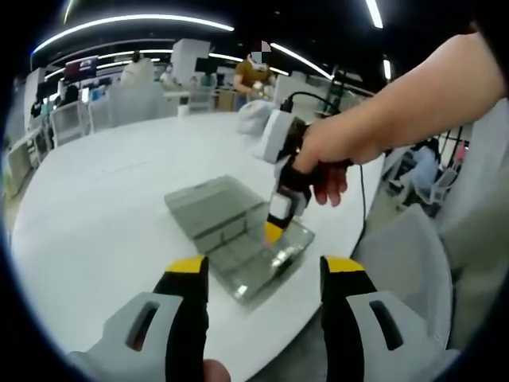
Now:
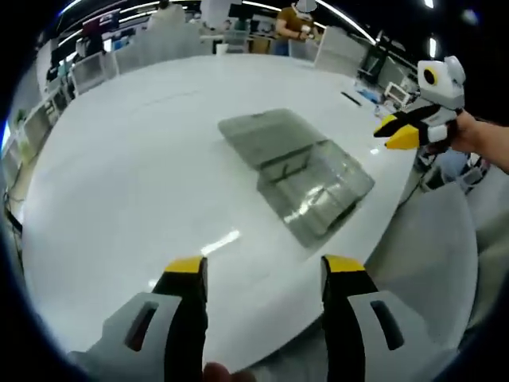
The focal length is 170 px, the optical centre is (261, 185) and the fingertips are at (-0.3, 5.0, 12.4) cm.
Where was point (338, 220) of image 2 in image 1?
[276, 277]
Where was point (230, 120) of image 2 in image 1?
[175, 193]
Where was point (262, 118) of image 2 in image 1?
[204, 188]
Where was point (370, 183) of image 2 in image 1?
[310, 236]
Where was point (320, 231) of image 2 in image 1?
[259, 290]
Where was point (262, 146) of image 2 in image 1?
[201, 217]
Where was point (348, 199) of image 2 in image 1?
[286, 255]
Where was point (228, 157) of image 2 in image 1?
[174, 228]
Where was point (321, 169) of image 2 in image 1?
[261, 230]
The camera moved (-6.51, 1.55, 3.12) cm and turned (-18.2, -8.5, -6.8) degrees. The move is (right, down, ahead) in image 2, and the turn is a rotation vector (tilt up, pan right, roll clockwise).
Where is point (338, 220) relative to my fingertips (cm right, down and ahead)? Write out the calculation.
Match in image 1: (276, 277)
Lens distortion: too large to triangulate
Estimated depth ≈ 21.8 cm
Right of the camera ≈ 10.8 cm
Down from the camera ≈ 4.9 cm
From the fingertips = (right, down, depth) - fingertips = (10.8, 4.9, 21.8) - (-0.3, 5.0, 12.4) = (11.1, -0.1, 9.4) cm
Between the fingers? no
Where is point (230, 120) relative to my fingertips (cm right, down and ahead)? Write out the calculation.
Match in image 1: (175, 193)
Lens distortion: too large to triangulate
Estimated depth ≈ 27.4 cm
Right of the camera ≈ -5.4 cm
Down from the camera ≈ -11.2 cm
From the fingertips = (right, down, depth) - fingertips = (-5.4, -11.2, 27.4) - (-0.3, 5.0, 12.4) = (-5.1, -16.2, 15.0) cm
Between the fingers? no
